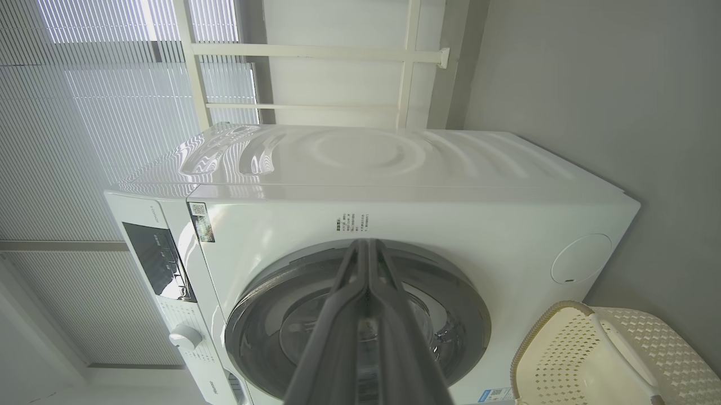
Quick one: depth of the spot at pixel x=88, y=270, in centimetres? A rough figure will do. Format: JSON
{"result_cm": 174}
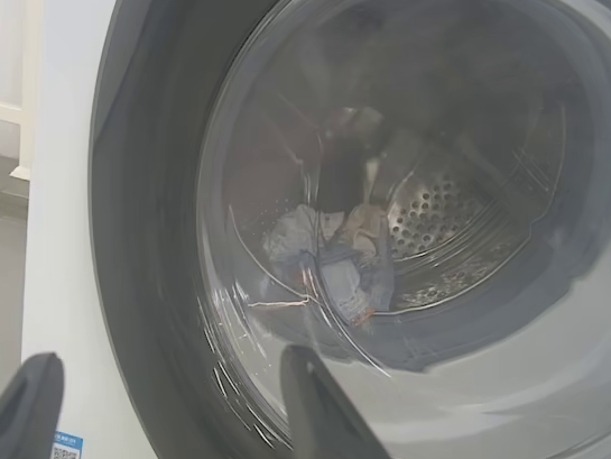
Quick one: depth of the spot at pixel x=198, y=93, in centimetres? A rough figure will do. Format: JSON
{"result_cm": 40}
